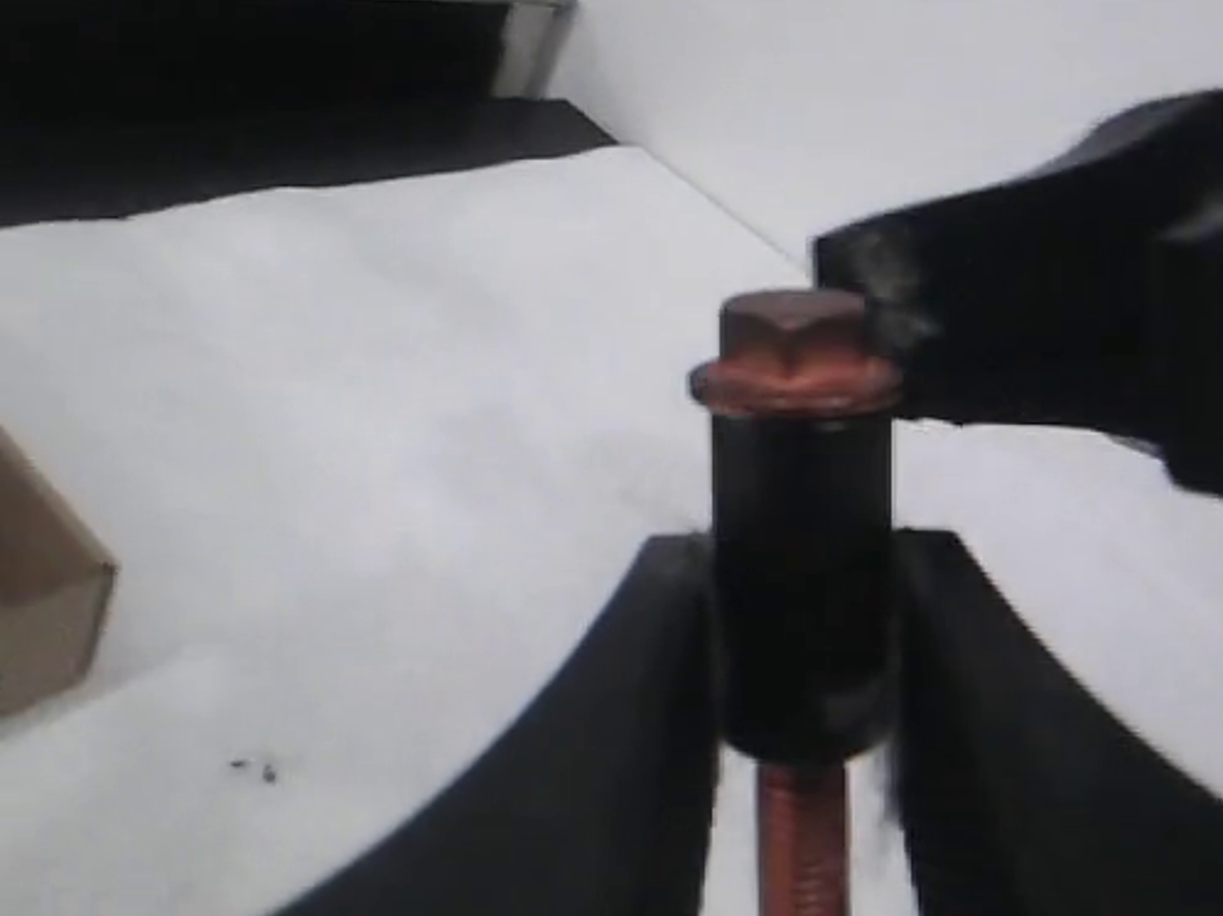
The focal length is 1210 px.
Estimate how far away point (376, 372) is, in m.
0.528
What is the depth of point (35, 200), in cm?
52.3
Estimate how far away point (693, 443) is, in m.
0.590
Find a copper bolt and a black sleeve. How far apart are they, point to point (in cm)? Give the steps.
Copper bolt: pixel (796, 347), depth ≈ 10.7 cm
Black sleeve: pixel (796, 558), depth ≈ 10.6 cm
Gap across the image ≈ 1.8 cm
Depth gap = 10.7 − 10.6 = 0.1 cm
Straight-line distance = √(gap across the image² + depth gap²) = √(1.8² + 0.1²) = 1.8 cm
